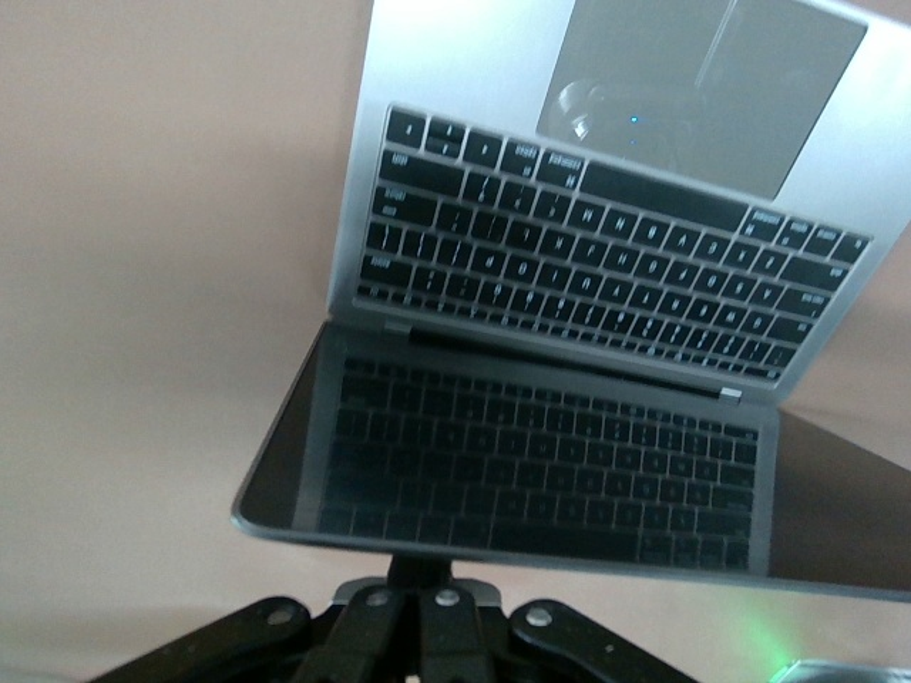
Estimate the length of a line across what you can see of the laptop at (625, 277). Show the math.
Actual size: about 30.2 cm
Edges: (335, 258), (858, 293)
Size in the image = sqrt((858 - 335)^2 + (293 - 258)^2) = 524 px
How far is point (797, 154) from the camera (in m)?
0.278
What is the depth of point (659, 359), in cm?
33.7
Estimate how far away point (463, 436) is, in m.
0.239
